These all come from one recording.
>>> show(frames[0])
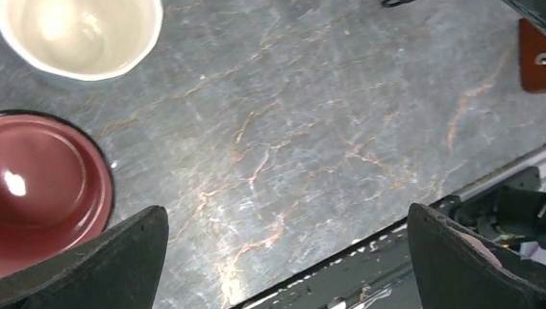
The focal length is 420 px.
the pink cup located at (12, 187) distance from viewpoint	0.305 m
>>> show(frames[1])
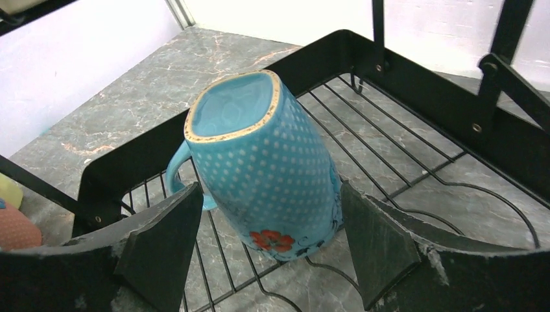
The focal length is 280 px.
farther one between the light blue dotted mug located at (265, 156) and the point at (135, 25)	the point at (135, 25)
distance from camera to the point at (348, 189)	0.135 m
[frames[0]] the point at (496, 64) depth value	0.564 m
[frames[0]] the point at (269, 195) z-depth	0.407 m
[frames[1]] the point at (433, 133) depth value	0.230 m
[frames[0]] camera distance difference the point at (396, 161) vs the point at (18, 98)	0.175 m
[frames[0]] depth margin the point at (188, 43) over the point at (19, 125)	0.064 m
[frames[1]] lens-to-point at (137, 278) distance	0.078 m
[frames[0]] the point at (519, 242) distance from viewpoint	0.582 m
